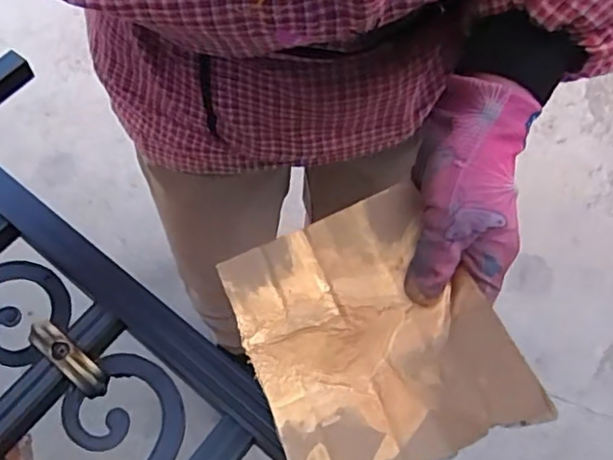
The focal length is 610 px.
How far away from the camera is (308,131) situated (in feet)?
1.506

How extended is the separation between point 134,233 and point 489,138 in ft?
3.469

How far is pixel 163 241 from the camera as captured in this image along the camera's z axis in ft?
4.216

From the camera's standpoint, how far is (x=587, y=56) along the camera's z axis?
1.128 feet

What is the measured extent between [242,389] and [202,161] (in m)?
0.205

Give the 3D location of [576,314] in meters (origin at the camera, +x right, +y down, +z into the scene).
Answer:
(0.493, 0.154, 1.188)

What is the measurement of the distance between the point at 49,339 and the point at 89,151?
1021 millimetres

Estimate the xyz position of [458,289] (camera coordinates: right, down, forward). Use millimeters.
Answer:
(87, 34, 366)

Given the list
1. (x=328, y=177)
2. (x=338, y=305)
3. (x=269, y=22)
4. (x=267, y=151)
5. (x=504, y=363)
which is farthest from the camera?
(x=328, y=177)

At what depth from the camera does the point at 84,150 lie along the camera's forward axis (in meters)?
1.379

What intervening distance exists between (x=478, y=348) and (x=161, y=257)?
39.33 inches

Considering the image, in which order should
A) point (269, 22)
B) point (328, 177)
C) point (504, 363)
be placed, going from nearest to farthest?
point (269, 22) → point (504, 363) → point (328, 177)

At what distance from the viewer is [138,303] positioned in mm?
468

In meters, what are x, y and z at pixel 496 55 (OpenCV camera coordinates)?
(0.110, -0.103, 0.366)

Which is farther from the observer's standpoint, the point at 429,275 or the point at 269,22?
the point at 429,275

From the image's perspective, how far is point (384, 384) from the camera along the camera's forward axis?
360 millimetres

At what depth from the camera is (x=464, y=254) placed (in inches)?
14.10

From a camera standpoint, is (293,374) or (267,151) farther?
(267,151)

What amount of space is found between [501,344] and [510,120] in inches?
4.78

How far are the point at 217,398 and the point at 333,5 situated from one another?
279 millimetres

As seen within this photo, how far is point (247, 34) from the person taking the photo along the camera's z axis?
31.3cm

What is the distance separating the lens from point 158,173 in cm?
59.7

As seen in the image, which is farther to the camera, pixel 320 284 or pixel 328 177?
pixel 328 177
